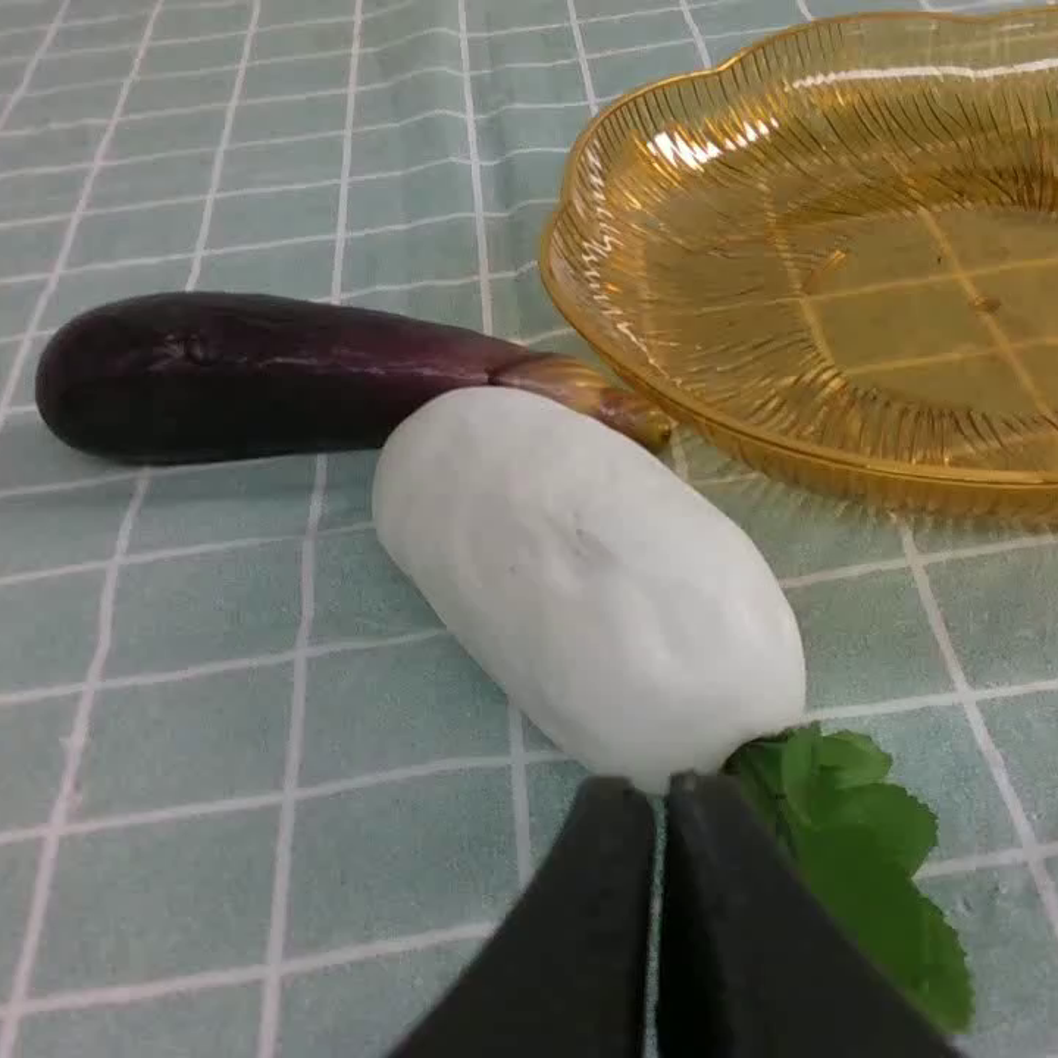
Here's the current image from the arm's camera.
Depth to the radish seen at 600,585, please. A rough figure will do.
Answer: Around 10 in
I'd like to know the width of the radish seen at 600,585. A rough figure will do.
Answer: Around 2 in
